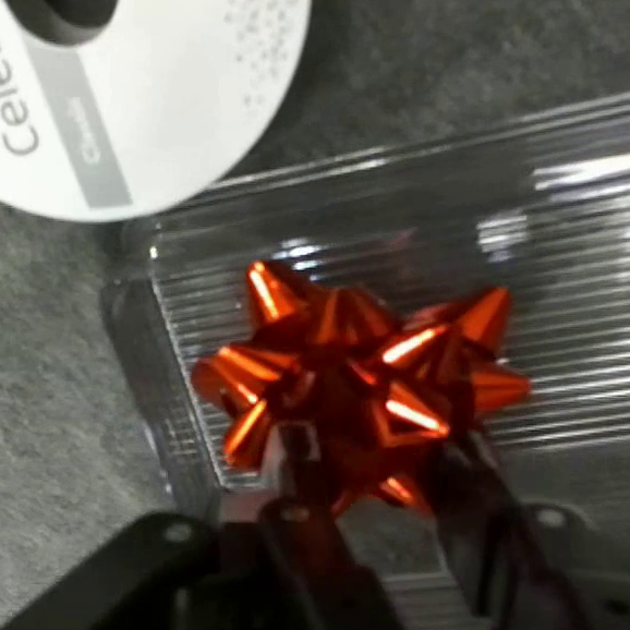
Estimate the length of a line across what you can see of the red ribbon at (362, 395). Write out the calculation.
Actual size ~ 6.4 cm
Edges: (192, 375), (493, 412)
Apparent size = sqrt((493 - 192)**2 + (412 - 375)**2) = 303 px
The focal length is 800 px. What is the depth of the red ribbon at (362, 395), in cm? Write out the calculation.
Depth = focal length * actual size / apparent size = 800 * 6.4 / 303 = 16.9 cm
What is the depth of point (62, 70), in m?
0.139
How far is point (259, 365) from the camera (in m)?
0.159
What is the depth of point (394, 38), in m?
0.145
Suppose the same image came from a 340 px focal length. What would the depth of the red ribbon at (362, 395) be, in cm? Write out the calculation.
Depth = focal length * actual size / apparent size = 340 * 6.4 / 303 = 7.2 cm
